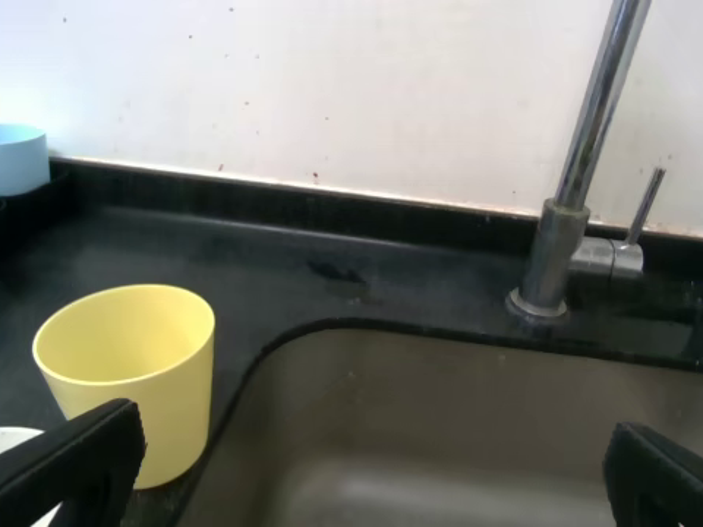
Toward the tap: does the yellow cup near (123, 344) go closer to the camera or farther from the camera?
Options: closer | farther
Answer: farther
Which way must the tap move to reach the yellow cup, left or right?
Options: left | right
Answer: left
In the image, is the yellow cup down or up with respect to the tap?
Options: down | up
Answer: down
